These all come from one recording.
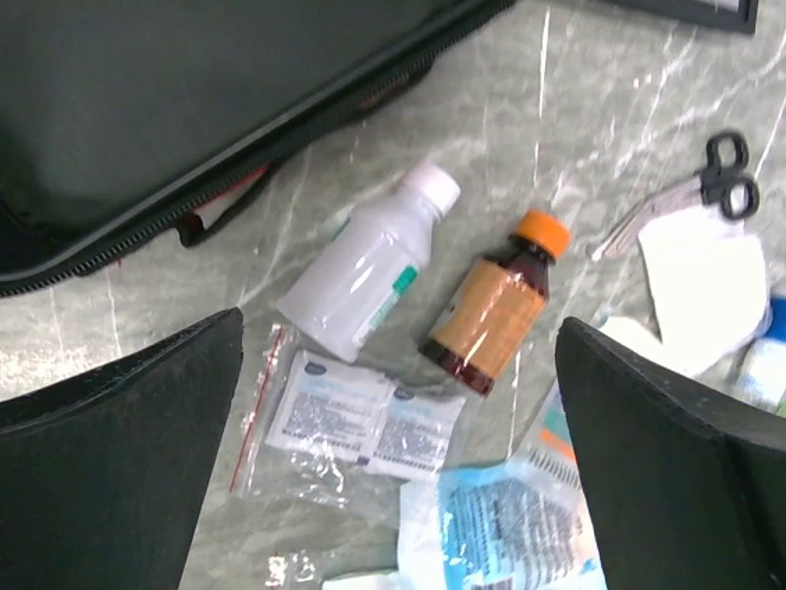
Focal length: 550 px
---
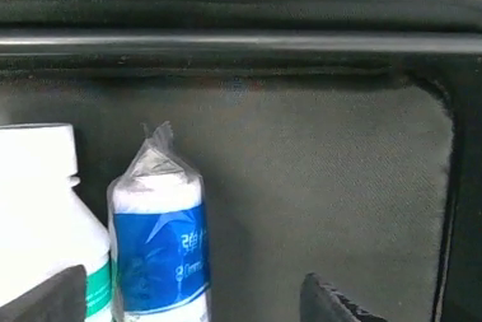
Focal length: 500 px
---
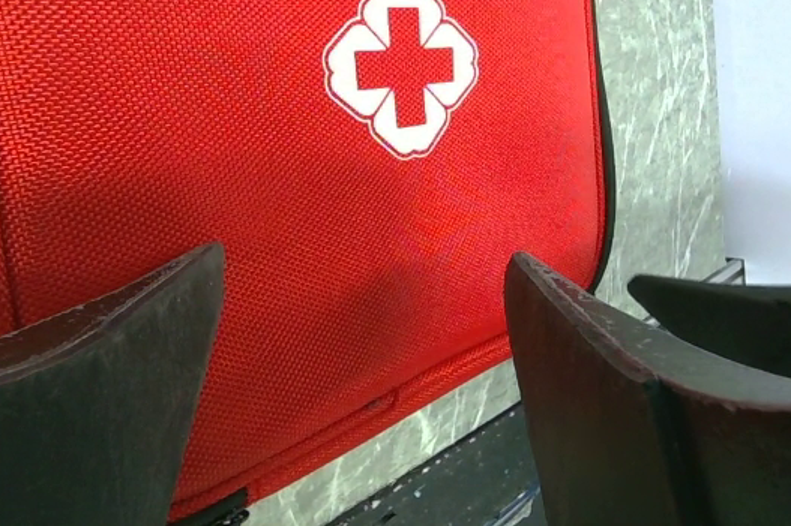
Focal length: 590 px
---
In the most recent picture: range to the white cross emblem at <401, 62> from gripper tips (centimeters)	7.2
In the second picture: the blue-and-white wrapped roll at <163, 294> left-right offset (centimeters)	left by 1.0
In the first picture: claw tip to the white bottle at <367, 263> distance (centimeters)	9.9
